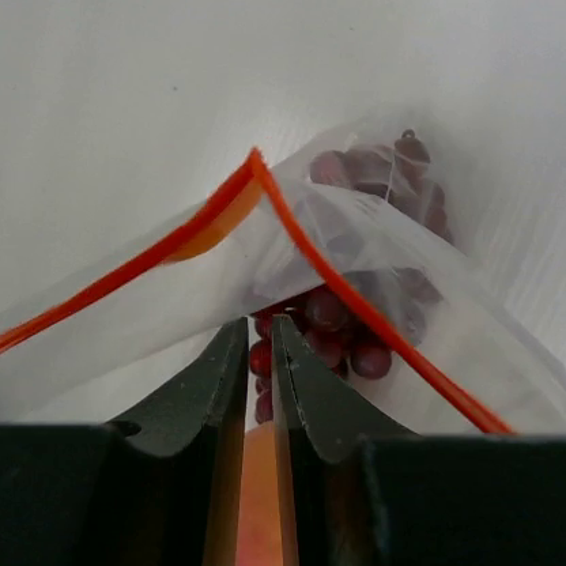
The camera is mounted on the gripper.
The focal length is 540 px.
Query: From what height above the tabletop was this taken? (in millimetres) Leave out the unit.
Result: 282
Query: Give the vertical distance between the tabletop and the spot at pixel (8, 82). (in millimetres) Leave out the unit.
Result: 0
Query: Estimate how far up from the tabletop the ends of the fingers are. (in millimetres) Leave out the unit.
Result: 151
